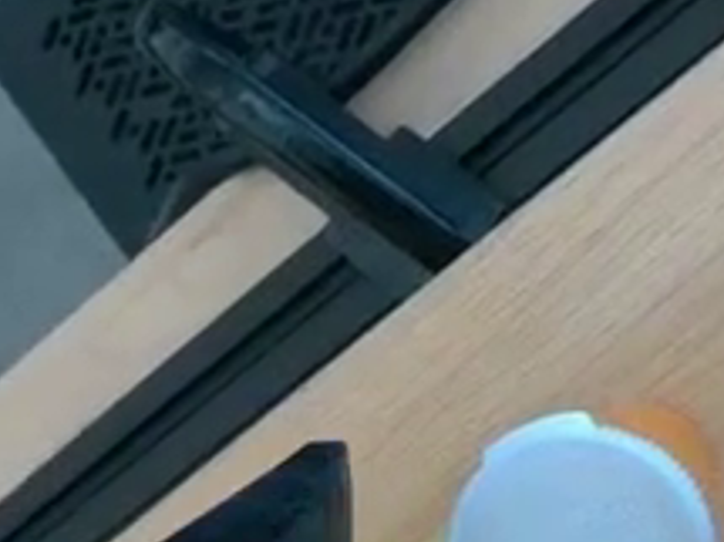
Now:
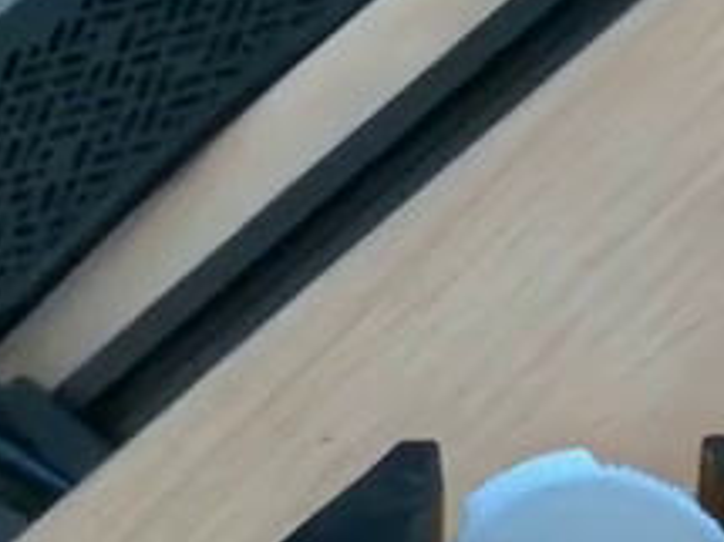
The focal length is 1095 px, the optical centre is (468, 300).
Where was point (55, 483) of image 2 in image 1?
[446, 227]
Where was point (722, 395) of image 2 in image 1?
out of view
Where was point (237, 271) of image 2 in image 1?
[619, 22]
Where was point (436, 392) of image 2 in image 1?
out of view
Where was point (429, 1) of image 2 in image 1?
out of view
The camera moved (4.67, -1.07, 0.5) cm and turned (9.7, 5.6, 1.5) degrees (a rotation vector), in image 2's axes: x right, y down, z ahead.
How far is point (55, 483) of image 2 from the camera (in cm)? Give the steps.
Match in image 1: (446, 227)
Lens distortion: small
Without the rotation = (446, 227) rotated by (-9.7, -5.6, -1.5) degrees = (338, 415)
Shift in x = 338 - 55 = 283 px
Pixels from centre = 338 - 468 = -130 px
Depth = (focal length * move right - pixels from centre * move ahead) / shift = (1095 * 4.67 - (-130) * 0.5) / 283 = (5113.65 - (-65)) / 283 = 5178.65 / 283 = 18.3 cm
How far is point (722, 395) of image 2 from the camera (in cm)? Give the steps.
Match in image 1: out of view, so can't triangulate
Depth by eye ~ 15.0 cm
